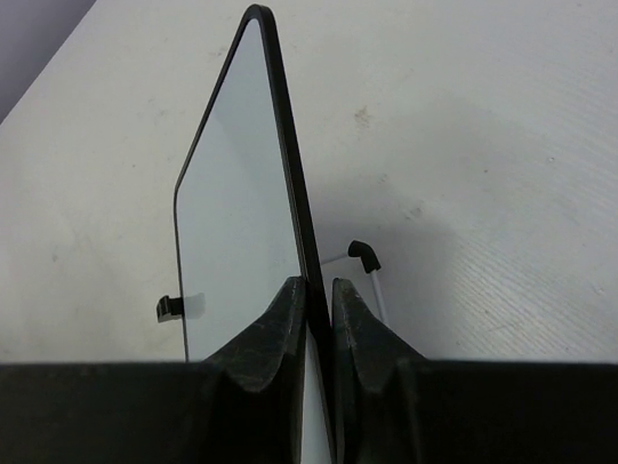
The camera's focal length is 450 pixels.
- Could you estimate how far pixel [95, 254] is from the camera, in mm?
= 450
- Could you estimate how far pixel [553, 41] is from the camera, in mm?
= 295
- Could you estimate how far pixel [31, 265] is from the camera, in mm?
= 497
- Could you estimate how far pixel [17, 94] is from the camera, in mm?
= 668
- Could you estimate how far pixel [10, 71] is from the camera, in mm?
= 647
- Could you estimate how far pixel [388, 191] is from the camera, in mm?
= 318
